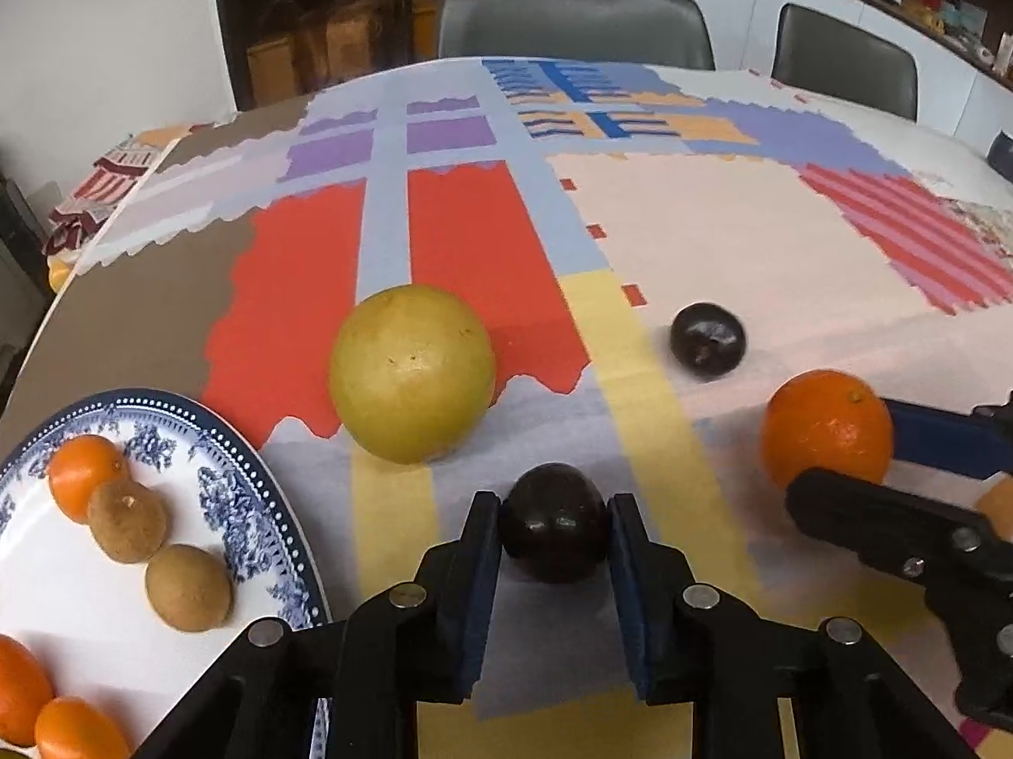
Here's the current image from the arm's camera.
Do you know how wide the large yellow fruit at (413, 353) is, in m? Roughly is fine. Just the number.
0.05
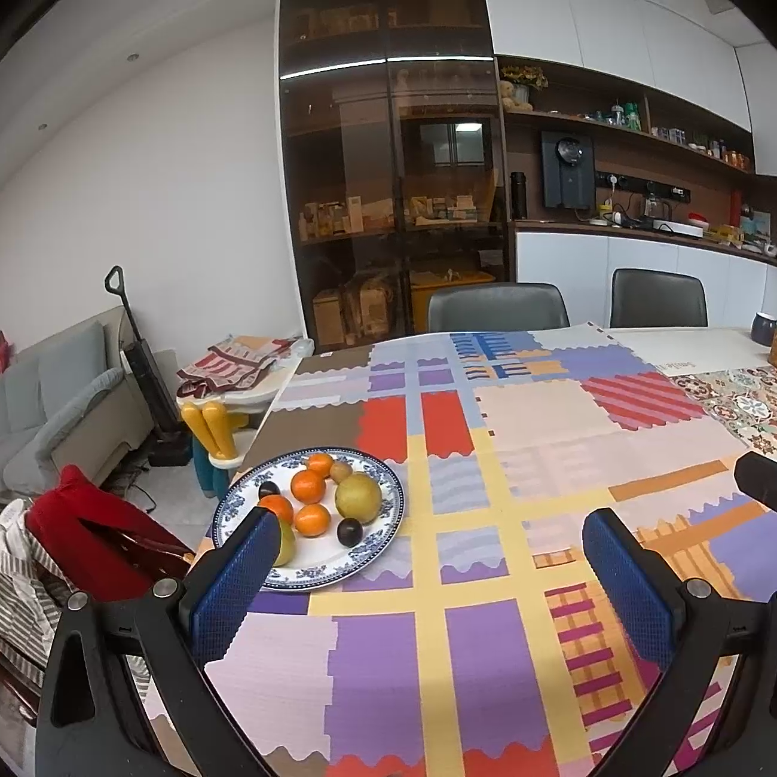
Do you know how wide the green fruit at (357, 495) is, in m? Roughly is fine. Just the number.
0.05
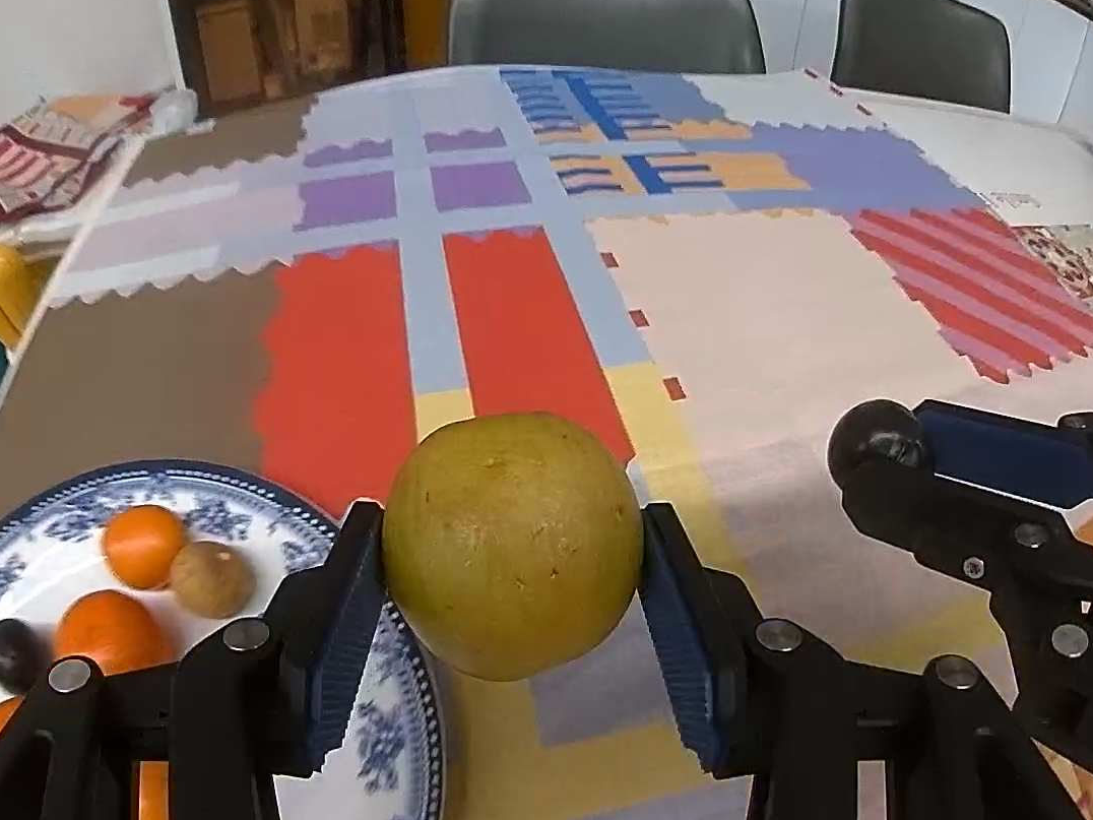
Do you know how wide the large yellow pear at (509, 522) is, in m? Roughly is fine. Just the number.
0.05
